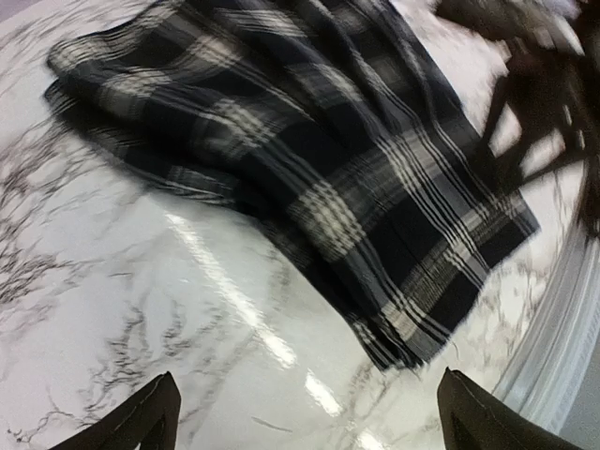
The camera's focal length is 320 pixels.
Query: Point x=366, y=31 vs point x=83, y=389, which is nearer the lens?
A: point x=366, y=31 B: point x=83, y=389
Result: B
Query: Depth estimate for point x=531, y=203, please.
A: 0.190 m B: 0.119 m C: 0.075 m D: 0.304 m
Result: D
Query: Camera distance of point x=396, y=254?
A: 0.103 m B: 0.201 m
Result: B
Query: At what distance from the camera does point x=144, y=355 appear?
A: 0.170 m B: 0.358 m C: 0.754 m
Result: A
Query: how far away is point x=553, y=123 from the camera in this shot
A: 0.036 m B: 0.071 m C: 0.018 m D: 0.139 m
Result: D
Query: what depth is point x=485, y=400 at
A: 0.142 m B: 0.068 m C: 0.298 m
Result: B
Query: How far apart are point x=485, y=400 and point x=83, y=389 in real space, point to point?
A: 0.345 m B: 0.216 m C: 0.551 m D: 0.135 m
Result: B
